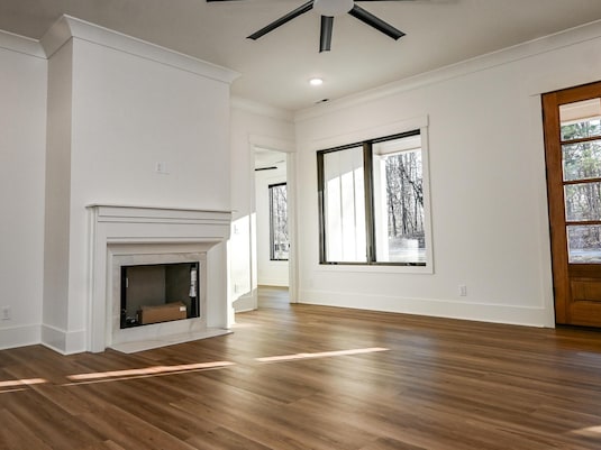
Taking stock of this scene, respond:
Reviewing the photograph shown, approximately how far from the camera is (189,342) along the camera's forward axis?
3835 mm

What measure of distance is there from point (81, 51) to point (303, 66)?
2.20 m

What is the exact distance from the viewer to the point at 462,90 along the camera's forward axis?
497cm

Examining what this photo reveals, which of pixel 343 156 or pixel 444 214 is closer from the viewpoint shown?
pixel 444 214

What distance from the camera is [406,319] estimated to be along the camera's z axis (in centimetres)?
490

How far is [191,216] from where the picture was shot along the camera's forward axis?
4251mm

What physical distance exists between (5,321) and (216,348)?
1819mm

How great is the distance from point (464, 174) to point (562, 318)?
5.54 feet

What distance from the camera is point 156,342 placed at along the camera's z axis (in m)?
3.81

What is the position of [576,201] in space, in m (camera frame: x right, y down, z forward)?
(2.55, -0.22, 4.25)

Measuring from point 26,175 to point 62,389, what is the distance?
218cm

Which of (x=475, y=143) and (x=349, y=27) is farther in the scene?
(x=475, y=143)

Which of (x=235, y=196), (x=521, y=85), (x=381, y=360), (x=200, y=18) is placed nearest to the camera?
(x=381, y=360)

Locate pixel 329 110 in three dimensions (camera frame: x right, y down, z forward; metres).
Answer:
(0.40, -1.57, 6.20)

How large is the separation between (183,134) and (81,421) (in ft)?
9.67

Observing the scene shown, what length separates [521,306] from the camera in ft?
14.6

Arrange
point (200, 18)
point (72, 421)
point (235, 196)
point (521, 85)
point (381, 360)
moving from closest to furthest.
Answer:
1. point (72, 421)
2. point (381, 360)
3. point (200, 18)
4. point (521, 85)
5. point (235, 196)

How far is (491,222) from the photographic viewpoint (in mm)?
4701

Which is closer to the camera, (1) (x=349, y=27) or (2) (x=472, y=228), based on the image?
(1) (x=349, y=27)

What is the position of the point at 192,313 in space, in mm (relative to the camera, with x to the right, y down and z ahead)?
(-1051, 863, 4356)

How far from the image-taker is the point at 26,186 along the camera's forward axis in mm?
3906

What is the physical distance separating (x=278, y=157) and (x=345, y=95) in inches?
131

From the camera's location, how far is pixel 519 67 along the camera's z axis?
4.56 meters
